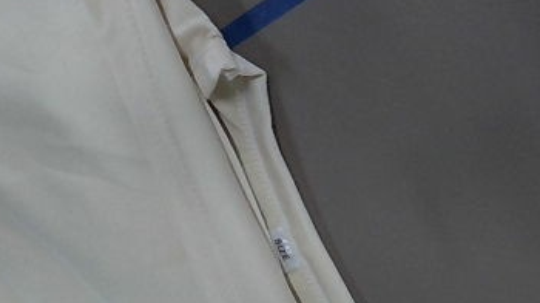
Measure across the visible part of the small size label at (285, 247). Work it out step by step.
Physical size ~ 1.9 cm
Opposite edges: (276, 228), (294, 267)
Size in the image = sqrt((294 - 276)**2 + (267 - 228)**2) = 43 px
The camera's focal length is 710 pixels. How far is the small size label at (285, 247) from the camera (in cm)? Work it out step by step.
Distance from the camera = focal length * physical size / size in the image = 710 * 1.9 / 43 = 31.4 cm
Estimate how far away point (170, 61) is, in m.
0.302
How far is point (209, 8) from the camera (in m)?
0.312
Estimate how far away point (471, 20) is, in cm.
26.2
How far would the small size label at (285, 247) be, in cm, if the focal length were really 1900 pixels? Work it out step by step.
Distance from the camera = focal length * physical size / size in the image = 1900 * 1.9 / 43 = 84.0 cm
